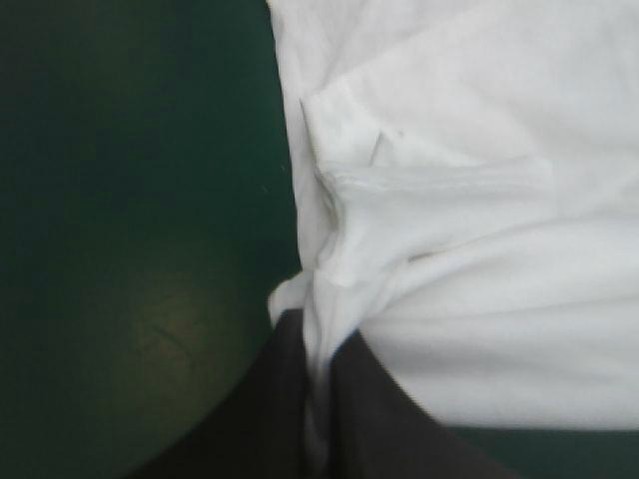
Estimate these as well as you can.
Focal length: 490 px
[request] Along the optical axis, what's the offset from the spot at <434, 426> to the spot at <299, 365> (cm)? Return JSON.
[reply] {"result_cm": 2.0}
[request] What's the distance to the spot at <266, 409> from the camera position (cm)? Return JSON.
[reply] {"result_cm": 7.5}
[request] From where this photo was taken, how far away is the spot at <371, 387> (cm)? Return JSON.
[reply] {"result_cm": 8.2}
